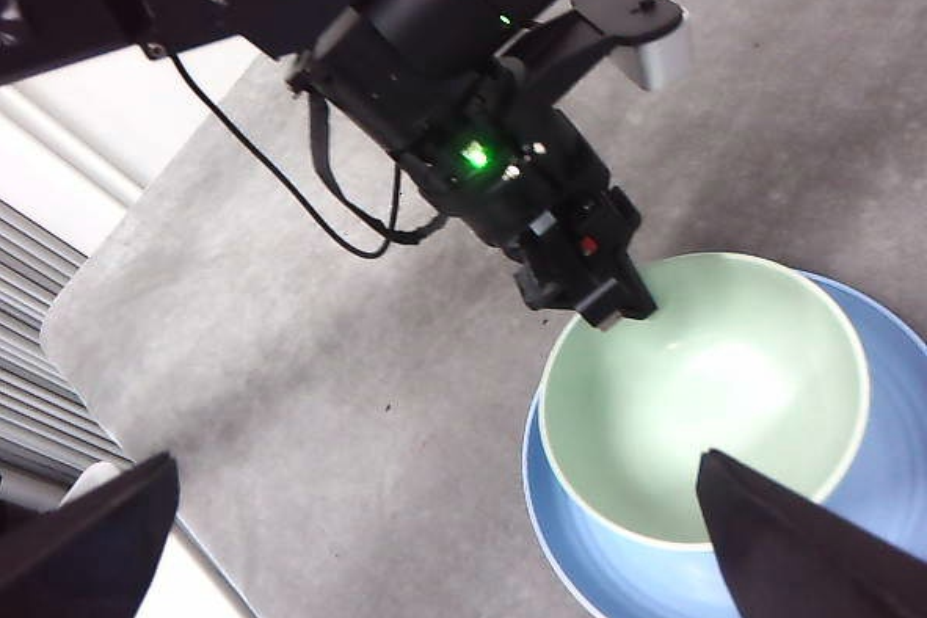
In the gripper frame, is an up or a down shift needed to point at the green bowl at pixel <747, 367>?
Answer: Go down.
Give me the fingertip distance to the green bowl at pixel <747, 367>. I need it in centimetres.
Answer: Close to 28.5 cm.
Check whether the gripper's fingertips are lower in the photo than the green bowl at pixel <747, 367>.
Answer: Yes.
